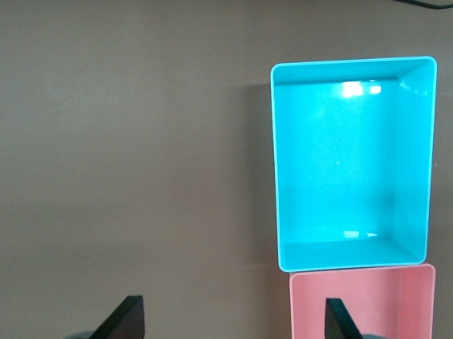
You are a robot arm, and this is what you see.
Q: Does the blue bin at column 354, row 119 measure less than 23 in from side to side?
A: Yes.
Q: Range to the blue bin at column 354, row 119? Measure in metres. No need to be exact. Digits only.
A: 0.55
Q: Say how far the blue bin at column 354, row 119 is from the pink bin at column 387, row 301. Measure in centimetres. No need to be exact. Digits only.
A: 36
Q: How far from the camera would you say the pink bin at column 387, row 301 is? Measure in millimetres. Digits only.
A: 612
